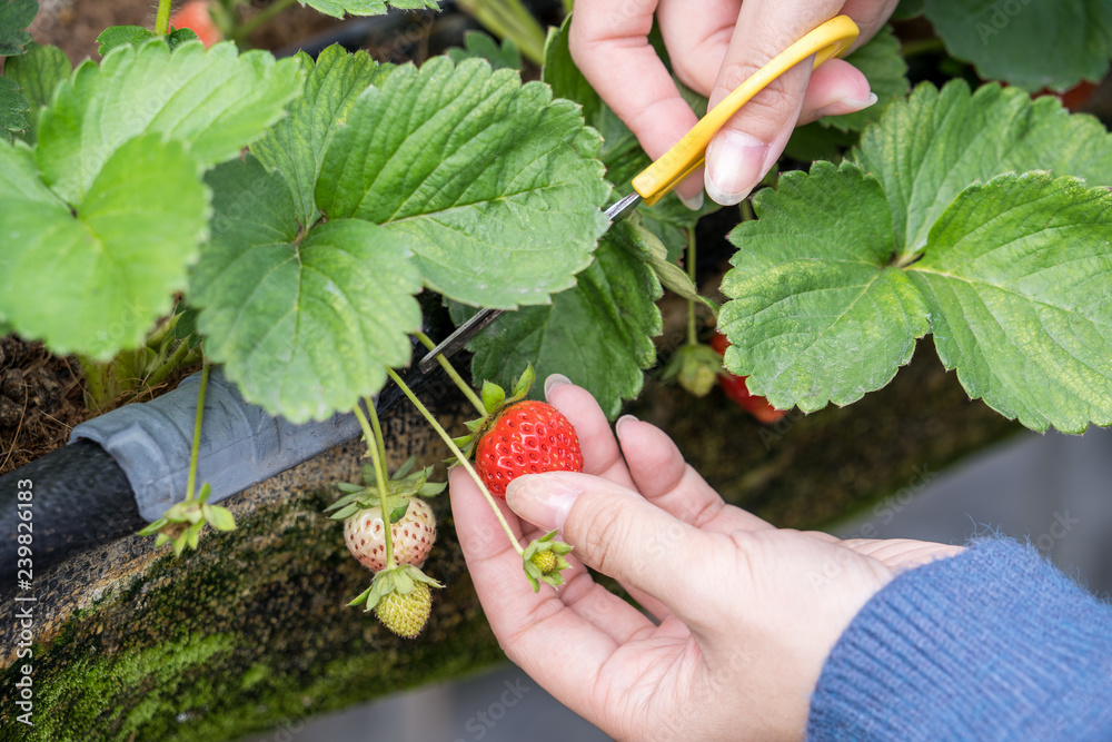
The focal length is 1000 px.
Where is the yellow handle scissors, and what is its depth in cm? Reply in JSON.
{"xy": [688, 149], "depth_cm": 32.1}
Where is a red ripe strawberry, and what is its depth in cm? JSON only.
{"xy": [526, 445], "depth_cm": 30.8}
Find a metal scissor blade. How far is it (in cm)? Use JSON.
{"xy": [493, 314], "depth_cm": 31.9}
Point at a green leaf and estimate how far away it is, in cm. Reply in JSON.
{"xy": [472, 179], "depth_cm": 29.6}
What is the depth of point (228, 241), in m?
0.26
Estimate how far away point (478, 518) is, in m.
0.34
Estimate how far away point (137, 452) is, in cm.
27.6
